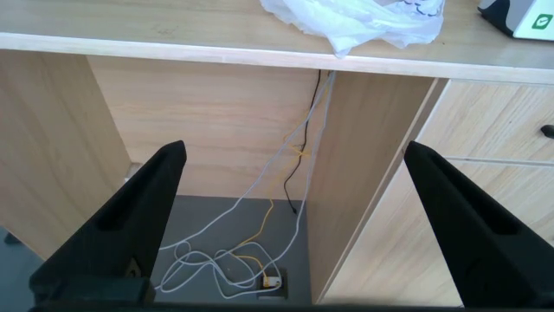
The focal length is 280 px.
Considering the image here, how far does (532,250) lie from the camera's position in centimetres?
7.3

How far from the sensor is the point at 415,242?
650mm

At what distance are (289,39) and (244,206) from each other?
1.050 m

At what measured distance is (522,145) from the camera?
1.420 ft

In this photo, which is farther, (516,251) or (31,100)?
(31,100)

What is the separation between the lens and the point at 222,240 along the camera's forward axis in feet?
3.994

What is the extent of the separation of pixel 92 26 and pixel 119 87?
2.246 ft

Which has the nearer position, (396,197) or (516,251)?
(516,251)

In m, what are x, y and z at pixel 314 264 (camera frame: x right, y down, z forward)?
(0.139, 0.390, 1.069)

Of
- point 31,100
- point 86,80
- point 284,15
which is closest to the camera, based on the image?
point 284,15

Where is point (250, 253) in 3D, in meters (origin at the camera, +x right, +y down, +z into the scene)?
(-0.110, 0.386, 1.187)

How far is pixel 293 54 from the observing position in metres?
0.324

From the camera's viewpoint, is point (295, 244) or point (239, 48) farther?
point (295, 244)

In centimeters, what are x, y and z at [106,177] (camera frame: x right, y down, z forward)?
(-60.9, 6.1, 101.7)

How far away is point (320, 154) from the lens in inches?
41.27

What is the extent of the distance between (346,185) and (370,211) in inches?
6.30

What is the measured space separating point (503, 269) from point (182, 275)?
1.218m

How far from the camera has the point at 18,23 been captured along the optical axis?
33.4 centimetres

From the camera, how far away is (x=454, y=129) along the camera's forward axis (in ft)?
1.342

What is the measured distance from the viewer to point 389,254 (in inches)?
27.30

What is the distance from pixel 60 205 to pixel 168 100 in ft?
1.473

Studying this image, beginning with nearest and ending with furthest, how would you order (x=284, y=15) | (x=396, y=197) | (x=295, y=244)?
(x=284, y=15) → (x=396, y=197) → (x=295, y=244)

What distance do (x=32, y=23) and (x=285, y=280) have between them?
1.064m
